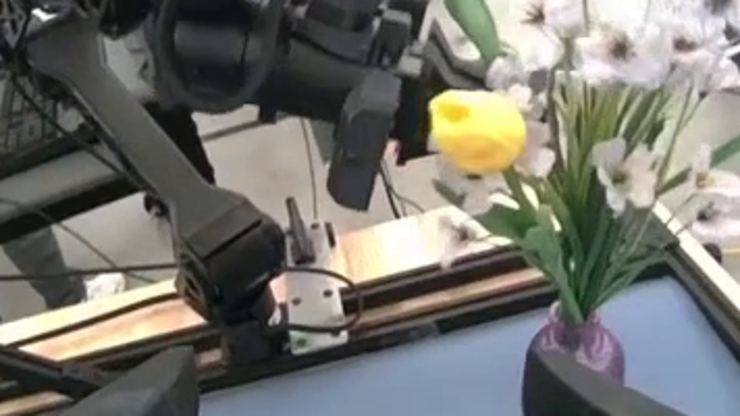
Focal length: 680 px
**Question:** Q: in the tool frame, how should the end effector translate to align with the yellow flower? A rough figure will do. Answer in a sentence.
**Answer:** Centering the claw on the yellow flower means moving it 6 cm to the right and 2 cm up.

